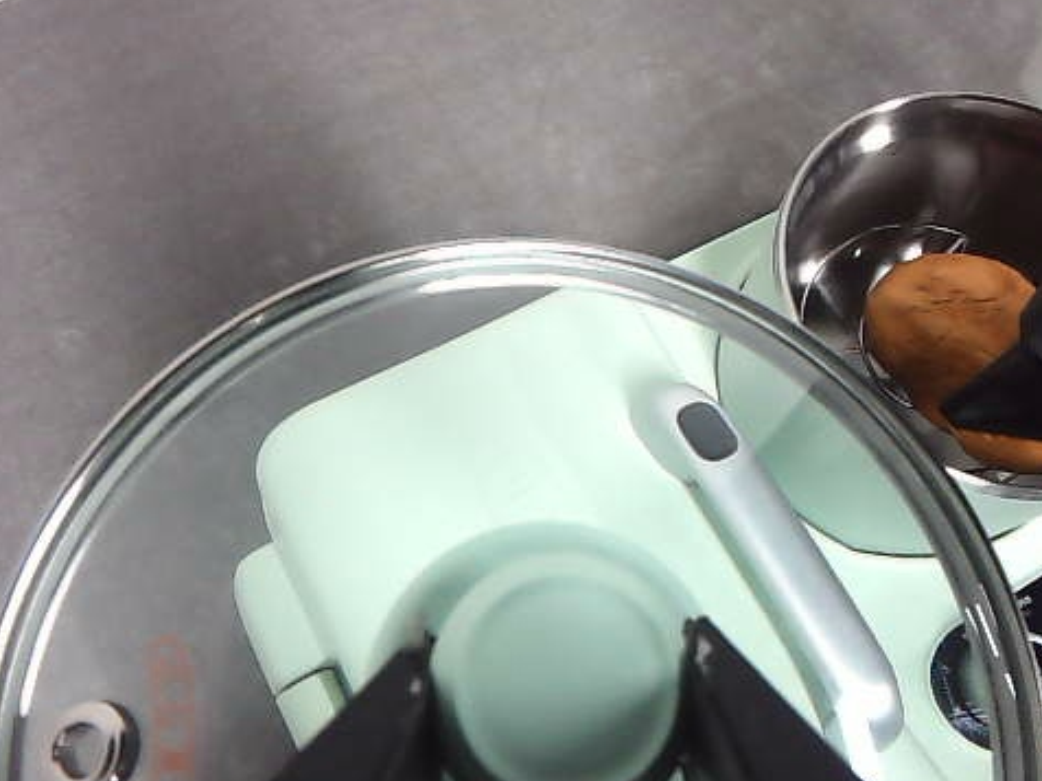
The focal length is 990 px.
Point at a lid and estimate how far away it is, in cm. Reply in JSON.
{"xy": [473, 443], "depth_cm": 36.5}
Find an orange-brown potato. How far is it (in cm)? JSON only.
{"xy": [946, 309], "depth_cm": 35.4}
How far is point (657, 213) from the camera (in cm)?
50.9
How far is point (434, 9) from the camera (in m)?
0.54
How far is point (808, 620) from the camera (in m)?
0.32
